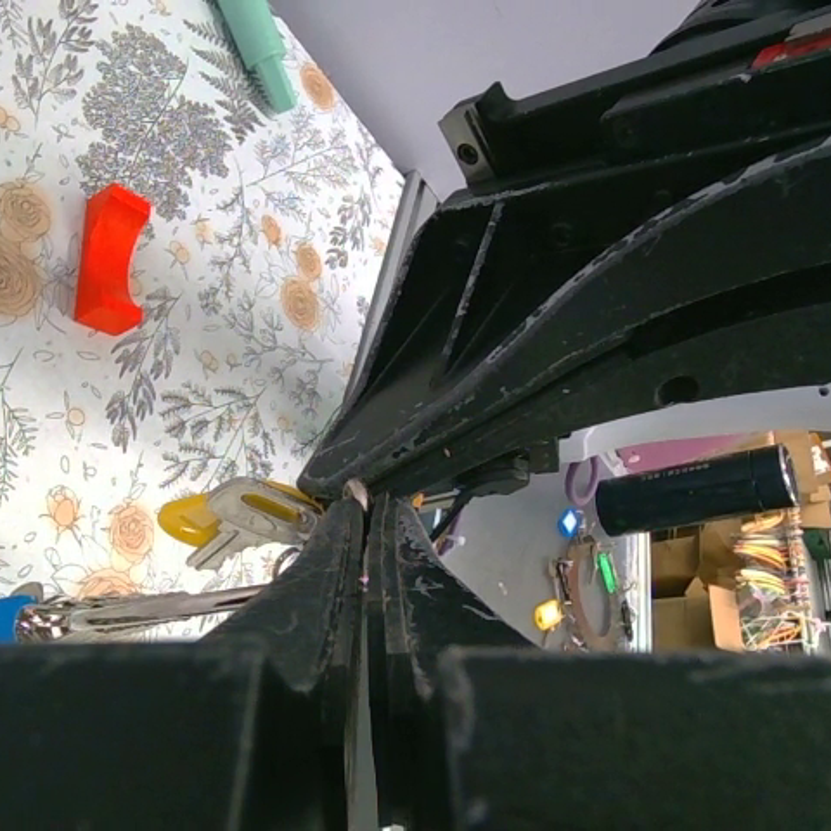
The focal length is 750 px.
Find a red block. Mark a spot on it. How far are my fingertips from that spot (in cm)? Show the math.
Where the fingertips would meet: pixel (375, 517), depth ≈ 14.9 cm
Red block: pixel (109, 312), depth ≈ 38.5 cm
Forward = object depth - fingertip depth = 38.5 - 14.9 = 23.6 cm
Right of the fingertips ≈ -14.1 cm
Down from the fingertips ≈ -7.6 cm
Total distance = √(forward² + right² + down²) = √(23.6² + (-14.1)² + (-7.6)²) = 28.5 cm
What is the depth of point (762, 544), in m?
3.219
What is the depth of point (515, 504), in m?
0.719
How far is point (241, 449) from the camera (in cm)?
45.7
